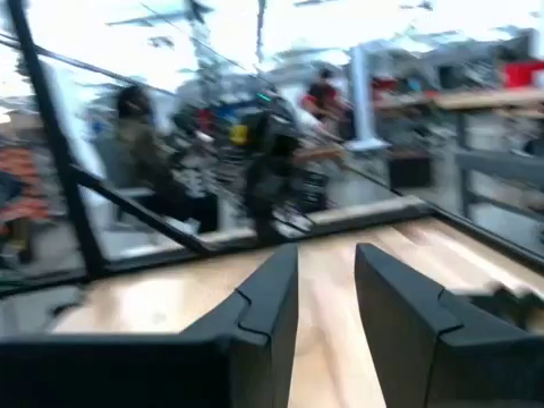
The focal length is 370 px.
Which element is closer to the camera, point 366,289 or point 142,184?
point 366,289

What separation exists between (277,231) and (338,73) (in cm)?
372.9

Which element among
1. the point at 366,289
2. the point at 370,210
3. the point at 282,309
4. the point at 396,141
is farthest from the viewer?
the point at 396,141

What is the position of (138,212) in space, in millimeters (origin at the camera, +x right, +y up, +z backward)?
(-265, -17, -745)

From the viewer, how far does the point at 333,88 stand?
385.9 centimetres

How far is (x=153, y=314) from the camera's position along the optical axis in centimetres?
58.2

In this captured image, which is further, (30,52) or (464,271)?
(30,52)

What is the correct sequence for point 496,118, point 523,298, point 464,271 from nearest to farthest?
point 523,298 < point 464,271 < point 496,118

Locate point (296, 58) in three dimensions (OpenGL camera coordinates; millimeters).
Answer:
(283, 1656, -4136)

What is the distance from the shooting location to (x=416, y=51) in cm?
424.7

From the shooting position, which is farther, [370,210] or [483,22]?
[483,22]

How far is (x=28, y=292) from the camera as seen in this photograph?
76.7cm

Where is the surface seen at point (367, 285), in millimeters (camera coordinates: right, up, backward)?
(24, -20, -92)

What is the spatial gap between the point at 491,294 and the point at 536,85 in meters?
1.37

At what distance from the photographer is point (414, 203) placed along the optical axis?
84.9 cm

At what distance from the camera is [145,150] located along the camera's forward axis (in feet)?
8.38

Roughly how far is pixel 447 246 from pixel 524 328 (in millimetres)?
284

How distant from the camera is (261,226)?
2.538 feet

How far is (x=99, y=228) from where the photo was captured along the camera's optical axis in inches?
30.41

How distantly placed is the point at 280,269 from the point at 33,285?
33.73 inches

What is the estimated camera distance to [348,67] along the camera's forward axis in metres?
3.86

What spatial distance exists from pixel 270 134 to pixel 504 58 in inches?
158.57

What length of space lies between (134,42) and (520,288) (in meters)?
4.45
